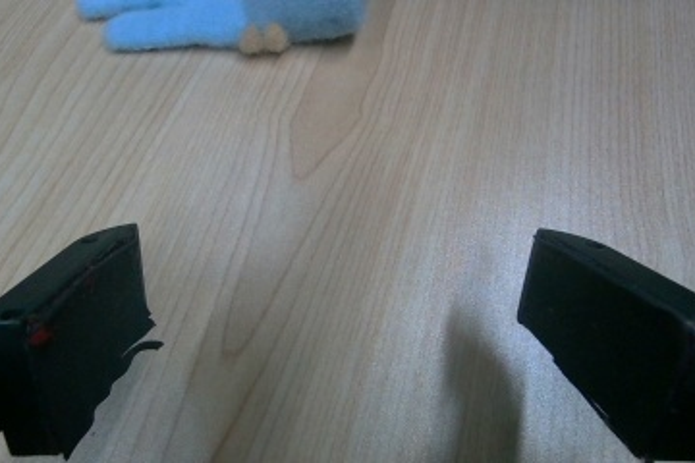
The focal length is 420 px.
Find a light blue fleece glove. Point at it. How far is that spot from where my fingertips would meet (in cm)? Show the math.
Where the fingertips would meet: at (329, 259), depth ≈ 11.4 cm
Light blue fleece glove: at (257, 26), depth ≈ 15.8 cm
Ahead = object depth - fingertip depth = 15.8 - 11.4 = 4.4 cm
Right of the fingertips ≈ -2.3 cm
Down from the fingertips ≈ -8.5 cm
Total distance = √(ahead² + right² + down²) = √(4.4² + (-2.3)² + (-8.5)²) = 9.8 cm
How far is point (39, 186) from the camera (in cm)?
14.2
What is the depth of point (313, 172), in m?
0.136
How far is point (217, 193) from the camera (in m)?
0.135
